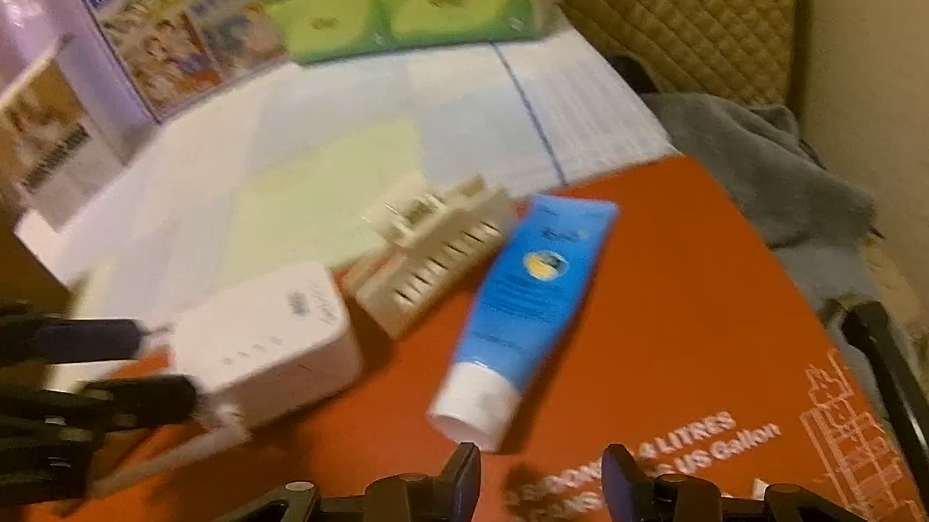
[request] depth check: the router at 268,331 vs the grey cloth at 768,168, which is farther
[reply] The grey cloth
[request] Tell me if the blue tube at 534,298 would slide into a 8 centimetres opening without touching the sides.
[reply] Yes
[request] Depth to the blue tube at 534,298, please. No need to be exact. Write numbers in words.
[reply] Twenty-two centimetres
